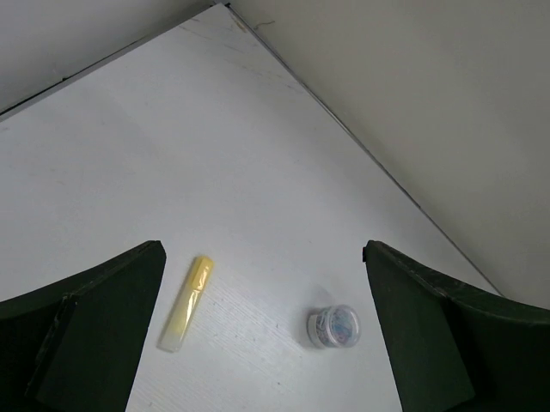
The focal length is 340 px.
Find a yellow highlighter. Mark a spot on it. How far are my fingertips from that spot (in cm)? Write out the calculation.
Where the fingertips would meet: pixel (264, 247), depth ≈ 14.9 cm
Yellow highlighter: pixel (203, 265), depth ≈ 42.8 cm
Forward = object depth - fingertip depth = 42.8 - 14.9 = 27.9 cm
Right of the fingertips ≈ -8.9 cm
Down from the fingertips ≈ 5.4 cm
Straight-line distance = √(forward² + right² + down²) = √(27.9² + (-8.9)² + 5.4²) = 29.8 cm
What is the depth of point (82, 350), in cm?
8.8
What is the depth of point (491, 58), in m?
0.518
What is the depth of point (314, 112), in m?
0.665
